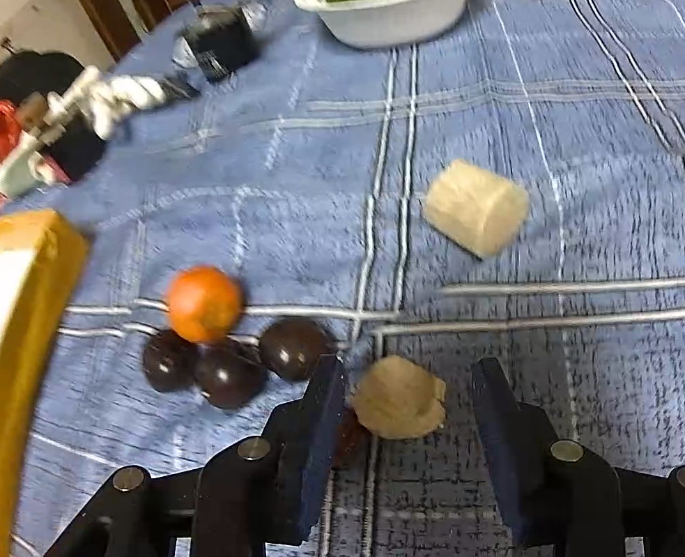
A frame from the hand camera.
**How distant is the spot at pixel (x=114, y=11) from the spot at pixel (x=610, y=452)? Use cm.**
181.4

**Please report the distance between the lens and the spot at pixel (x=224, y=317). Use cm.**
17.9

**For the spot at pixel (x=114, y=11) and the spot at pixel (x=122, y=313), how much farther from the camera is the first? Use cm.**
100.2

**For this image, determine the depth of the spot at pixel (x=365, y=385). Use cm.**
14.0

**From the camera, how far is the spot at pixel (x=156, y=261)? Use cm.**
22.8

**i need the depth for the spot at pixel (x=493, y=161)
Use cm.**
19.5

